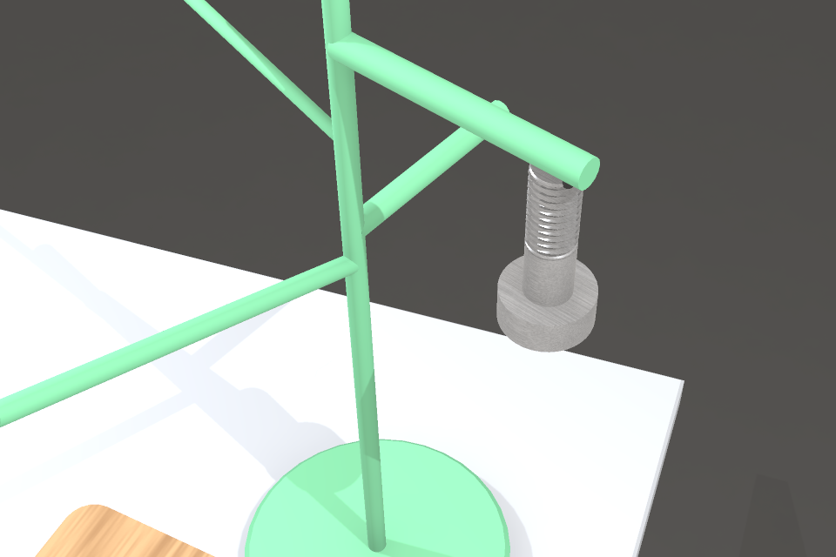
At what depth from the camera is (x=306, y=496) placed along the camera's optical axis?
0.778m

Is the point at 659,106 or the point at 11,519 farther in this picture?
the point at 659,106

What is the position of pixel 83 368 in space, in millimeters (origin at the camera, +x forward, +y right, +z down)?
(476, -119, 32)

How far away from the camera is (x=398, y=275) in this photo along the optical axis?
1921mm

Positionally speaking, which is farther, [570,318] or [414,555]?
[414,555]

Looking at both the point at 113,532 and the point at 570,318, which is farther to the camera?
the point at 113,532

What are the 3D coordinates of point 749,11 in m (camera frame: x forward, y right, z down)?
(2.330, 0.574, -0.462)

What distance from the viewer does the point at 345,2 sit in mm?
483

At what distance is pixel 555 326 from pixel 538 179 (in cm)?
6.4

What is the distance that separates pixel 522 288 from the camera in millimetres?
509

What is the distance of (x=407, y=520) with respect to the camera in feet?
2.514

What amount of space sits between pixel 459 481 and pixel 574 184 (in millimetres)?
370

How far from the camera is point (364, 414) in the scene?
65.9cm

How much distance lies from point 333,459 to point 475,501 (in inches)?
3.49

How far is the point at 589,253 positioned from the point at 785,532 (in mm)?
508

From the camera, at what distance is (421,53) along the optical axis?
226.8 cm

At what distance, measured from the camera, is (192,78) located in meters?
2.234
